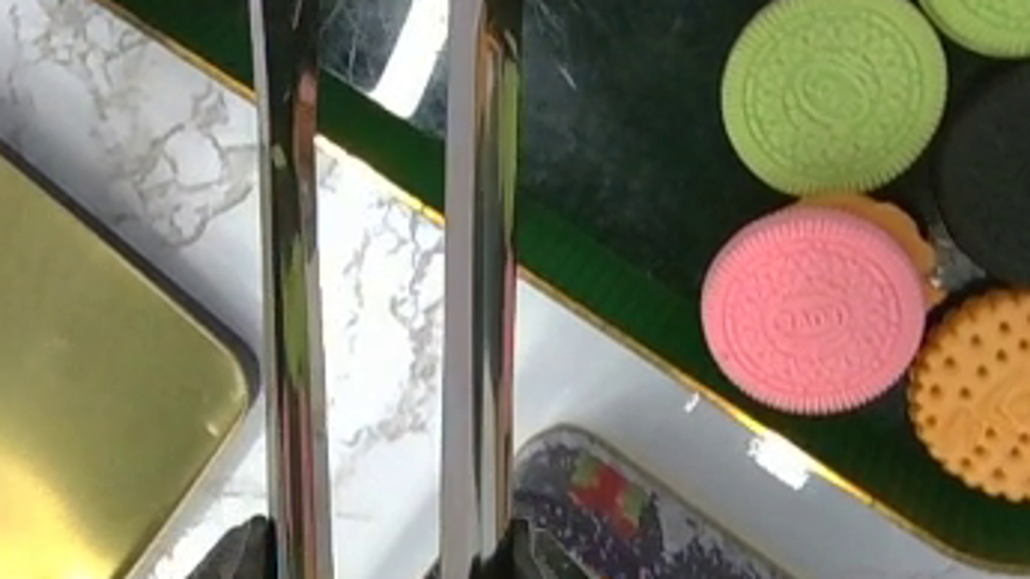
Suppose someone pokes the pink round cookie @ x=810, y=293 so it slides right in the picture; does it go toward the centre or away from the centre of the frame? Away from the centre
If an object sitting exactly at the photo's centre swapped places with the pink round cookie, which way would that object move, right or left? Right
